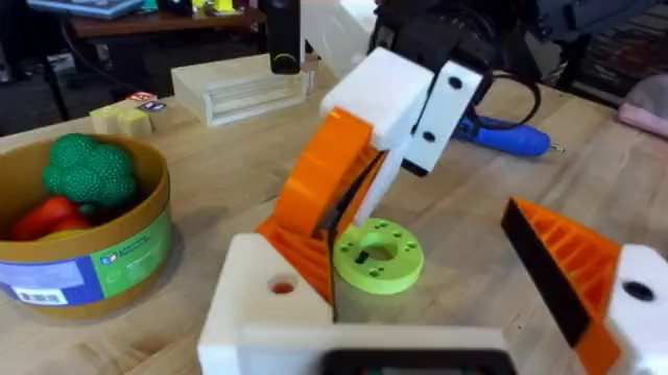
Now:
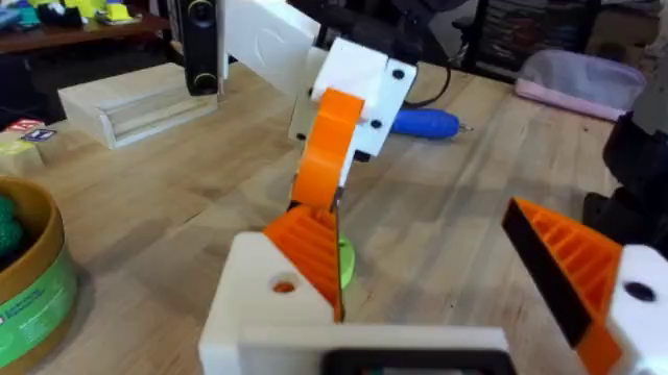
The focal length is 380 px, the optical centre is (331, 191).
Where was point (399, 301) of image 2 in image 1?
[463, 311]
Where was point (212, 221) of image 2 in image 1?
hidden
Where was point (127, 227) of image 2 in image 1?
[216, 198]
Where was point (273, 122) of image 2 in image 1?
hidden
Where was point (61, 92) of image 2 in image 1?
[173, 70]
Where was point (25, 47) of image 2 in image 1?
[143, 30]
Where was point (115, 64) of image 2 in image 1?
[212, 51]
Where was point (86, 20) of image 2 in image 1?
[196, 9]
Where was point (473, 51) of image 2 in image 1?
[572, 70]
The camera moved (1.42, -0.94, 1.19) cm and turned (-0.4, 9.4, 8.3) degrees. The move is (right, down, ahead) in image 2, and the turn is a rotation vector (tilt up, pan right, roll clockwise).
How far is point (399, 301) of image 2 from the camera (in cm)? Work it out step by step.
Match in image 1: (463, 311)
Lens distortion: small
Without the rotation = (463, 311) rotated by (0.4, -9.4, -8.3) degrees = (411, 288)
Disparity in y = 288 - 301 = -13 px
Pixels from centre = 288 - 191 = 97 px
Depth = (focal length · move down - pixels from centre · move ahead) / disparity = (380 · (-0.94) - 97 · 1.19) / (-13) = (-357.2 - 115.43) / (-13) = -472.63 / (-13) = 36.4 cm
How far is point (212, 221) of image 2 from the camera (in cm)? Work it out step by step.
Match in image 1: hidden, so can't triangulate
Depth by eye ≈ 42.8 cm
